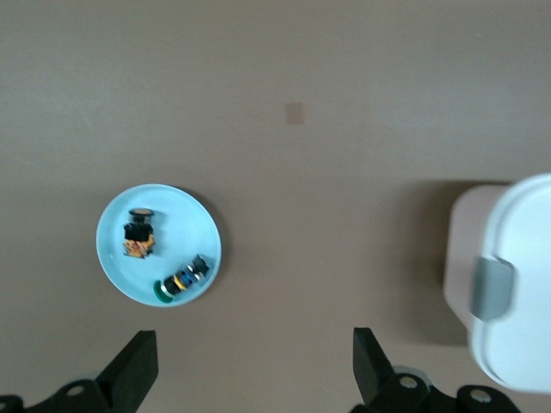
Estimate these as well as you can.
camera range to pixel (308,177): 0.476 meters
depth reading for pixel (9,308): 0.535 meters
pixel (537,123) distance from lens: 0.449 meters
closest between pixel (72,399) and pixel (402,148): pixel (72,399)
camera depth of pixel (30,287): 0.527 meters
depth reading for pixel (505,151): 0.456 meters
